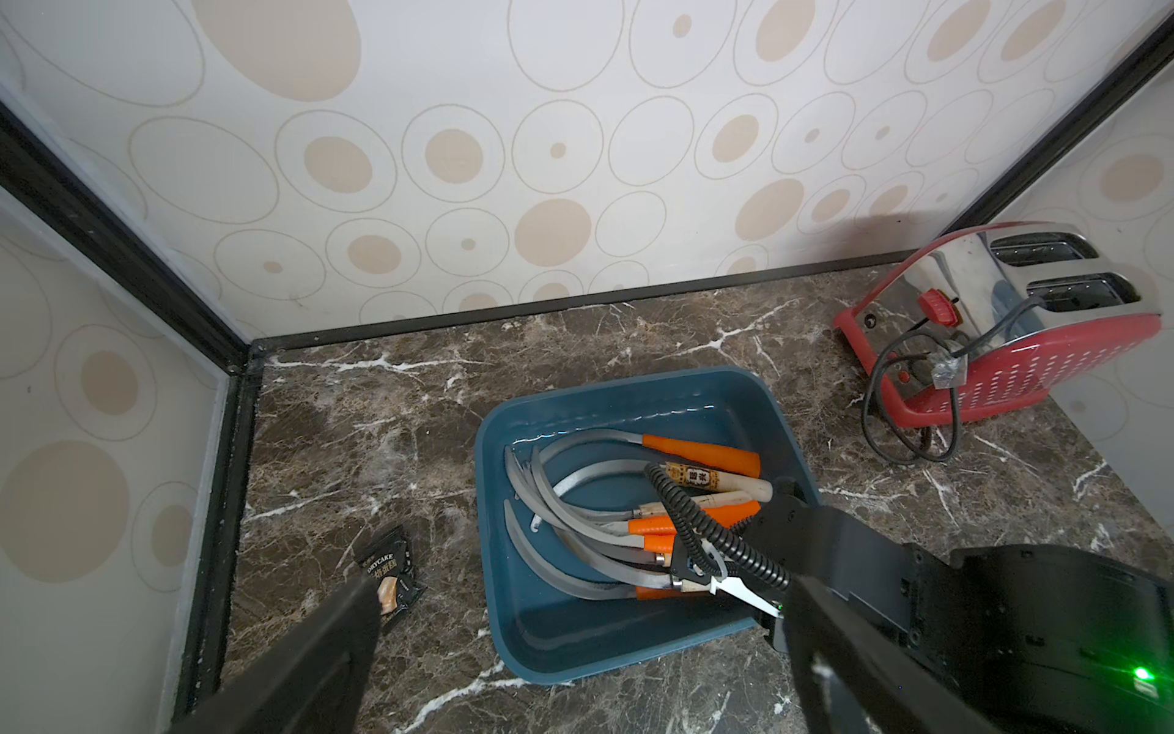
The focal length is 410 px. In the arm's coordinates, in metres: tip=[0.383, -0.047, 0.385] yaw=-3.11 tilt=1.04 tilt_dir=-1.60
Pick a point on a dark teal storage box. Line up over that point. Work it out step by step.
Dark teal storage box: pixel (573, 622)
Spot straight below the gripper: (546, 634)
Offset right in the image ≈ 0.026 m
Offset up in the image ≈ 0.009 m
Image right, in the arm's axes = (cos(yaw), sin(yaw)) = (cos(-3.11), sin(-3.11)) = (-1.000, -0.032)
Image up, in the arm's axes = (-sin(yaw), cos(yaw)) = (0.032, -1.000)
Move = offset right · image right + offset up · image up = 0.026 · (-1.000, -0.032) + 0.009 · (0.032, -1.000) = (-0.026, -0.010) m
Target = tip + move = (0.383, -0.047) + (-0.026, -0.010) = (0.357, -0.057) m
Length of the move = √((-0.026)² + (-0.010)²) = 0.028 m
Lined up to begin with (within 0.02 m)? 0.028 ≥ 0.02, so no
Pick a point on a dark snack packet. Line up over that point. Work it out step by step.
Dark snack packet: pixel (389, 573)
Spot straight below the gripper: (546, 634)
Offset right in the image ≈ -0.157 m
Offset up in the image ≈ 0.047 m
Image right, in the arm's axes = (cos(yaw), sin(yaw)) = (cos(-3.11), sin(-3.11)) = (-1.000, -0.032)
Image up, in the arm's axes = (-sin(yaw), cos(yaw)) = (0.032, -1.000)
Move = offset right · image right + offset up · image up = -0.157 · (-1.000, -0.032) + 0.047 · (0.032, -1.000) = (0.159, -0.042) m
Target = tip + move = (0.383, -0.047) + (0.159, -0.042) = (0.542, -0.089) m
Length of the move = √(0.159² + (-0.042)²) = 0.164 m
Lined up to begin with (within 0.02 m)? 0.164 ≥ 0.02, so no
